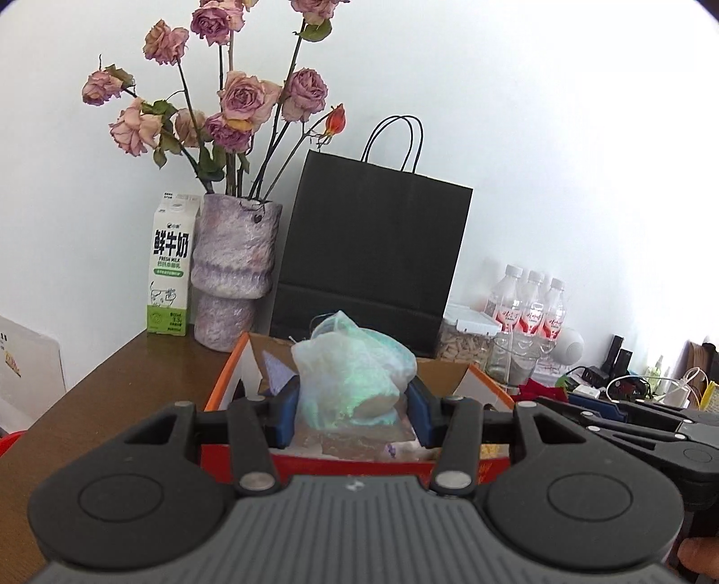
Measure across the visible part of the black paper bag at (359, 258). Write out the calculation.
Real size ≈ 24.7 cm
Endpoints: (286, 242), (452, 278)
Apparent size = sqrt((452 - 286)^2 + (278 - 242)^2) = 170 px
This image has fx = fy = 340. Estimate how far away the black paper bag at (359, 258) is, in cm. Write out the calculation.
Depth = focal length * real size / apparent size = 340 * 24.7 / 170 = 49.4 cm
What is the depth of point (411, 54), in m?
0.499
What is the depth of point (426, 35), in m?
0.488
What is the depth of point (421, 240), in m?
0.478
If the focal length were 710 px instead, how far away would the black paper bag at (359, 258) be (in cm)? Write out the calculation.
Depth = focal length * real size / apparent size = 710 * 24.7 / 170 = 103.2 cm
